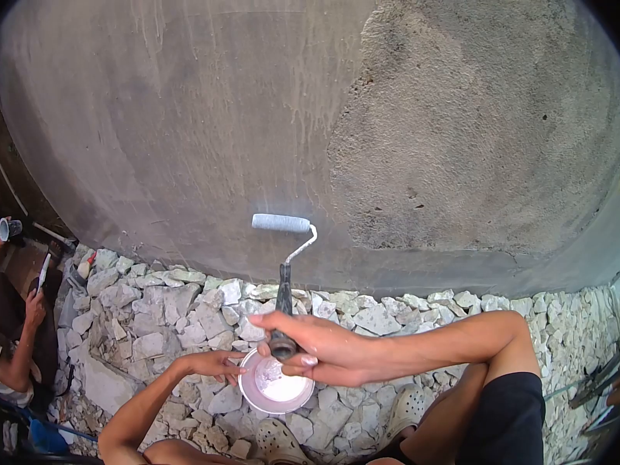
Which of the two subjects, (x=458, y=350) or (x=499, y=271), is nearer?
(x=458, y=350)

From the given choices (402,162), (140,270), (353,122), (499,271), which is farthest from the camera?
(140,270)

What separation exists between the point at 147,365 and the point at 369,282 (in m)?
0.760

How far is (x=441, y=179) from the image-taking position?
1.258ft

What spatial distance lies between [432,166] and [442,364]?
310mm

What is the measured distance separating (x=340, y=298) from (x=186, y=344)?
0.516 m

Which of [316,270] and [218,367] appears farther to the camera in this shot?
[316,270]

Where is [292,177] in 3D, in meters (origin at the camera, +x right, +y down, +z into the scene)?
(-0.031, -0.099, 0.421)

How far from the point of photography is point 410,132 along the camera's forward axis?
0.323 metres

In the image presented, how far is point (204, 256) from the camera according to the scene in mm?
678

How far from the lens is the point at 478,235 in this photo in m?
0.487

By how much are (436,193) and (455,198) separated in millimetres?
46

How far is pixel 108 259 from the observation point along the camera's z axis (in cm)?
70.2

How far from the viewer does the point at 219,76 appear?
0.901 feet

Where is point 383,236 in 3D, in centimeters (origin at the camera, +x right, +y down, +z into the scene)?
(16.7, 0.9, 52.6)

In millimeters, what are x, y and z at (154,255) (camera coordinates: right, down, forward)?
(-542, 79, 704)

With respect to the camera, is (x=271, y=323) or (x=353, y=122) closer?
(x=271, y=323)

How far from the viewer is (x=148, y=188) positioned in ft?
1.494

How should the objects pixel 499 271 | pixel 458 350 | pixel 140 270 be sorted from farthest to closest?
pixel 140 270 → pixel 499 271 → pixel 458 350

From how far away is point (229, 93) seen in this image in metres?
0.299

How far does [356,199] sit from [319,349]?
0.307 meters

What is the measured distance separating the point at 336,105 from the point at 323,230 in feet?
0.931

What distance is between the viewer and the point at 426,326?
0.672m
